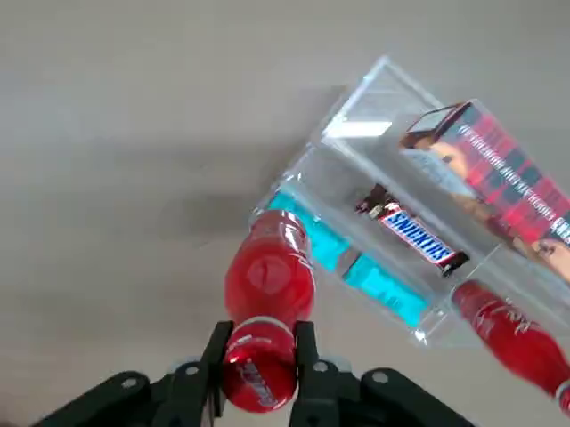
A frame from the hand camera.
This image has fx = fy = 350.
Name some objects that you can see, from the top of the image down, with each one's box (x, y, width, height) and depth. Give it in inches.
1. clear plastic tray: [254, 57, 316, 289], 12.3 in
2. red plaid box: [401, 101, 169, 180], 9.3 in
3. Snickers candy bar: [356, 193, 113, 84], 15.0 in

